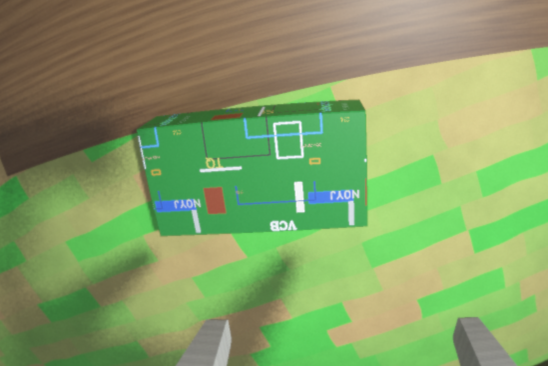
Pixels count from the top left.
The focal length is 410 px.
Measured left/right from the fingertips, the box at [258, 168] sits 0.050 m to the left.
Measured left/right from the fingertips, the surface at [35, 92] sits 0.254 m to the left.
Measured left/right from the fingertips, the surface at [528, 112] sits 0.164 m to the right.
From the fingertips, the distance to the surface at [333, 125] comes to 0.158 m.
Counting only the direction the gripper points, the box at [258, 168] is ahead of the jaw tips by 0.155 m.
To point right at the surface at [528, 112], the image-frame shift for the gripper is up.
